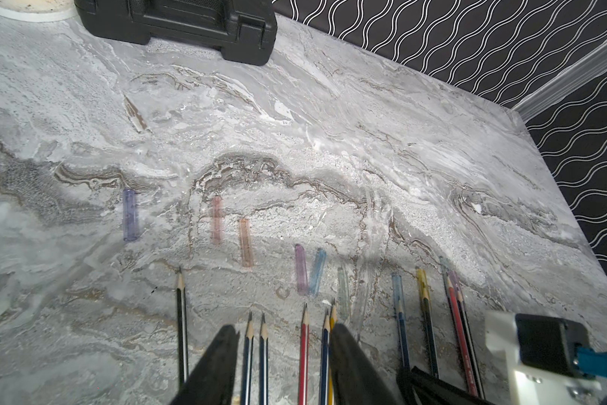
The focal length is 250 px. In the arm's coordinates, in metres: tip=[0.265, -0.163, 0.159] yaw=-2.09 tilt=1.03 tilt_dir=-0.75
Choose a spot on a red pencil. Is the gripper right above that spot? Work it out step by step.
Red pencil: at (304, 322)
Going straight down, the gripper lands at: (223, 347)
Error right in the picture ≈ 0.072 m
Error up in the picture ≈ 0.019 m
Picture right, in the arm's axes = (cos(yaw), sin(yaw)) = (cos(-2.09), sin(-2.09)) = (-0.496, -0.868)
Picture up, in the arm's axes = (-sin(yaw), cos(yaw)) = (0.868, -0.496)
Move = error right × picture right + error up × picture up = 0.072 × (-0.496, -0.868) + 0.019 × (0.868, -0.496) = (-0.019, -0.072) m
Goal = tip + move = (0.265, -0.163) + (-0.019, -0.072) = (0.246, -0.235) m
Distance to move = √((-0.019)² + (-0.072)²) = 0.074 m
Lined up (within 0.02 m)? 0.074 ≥ 0.02, so no
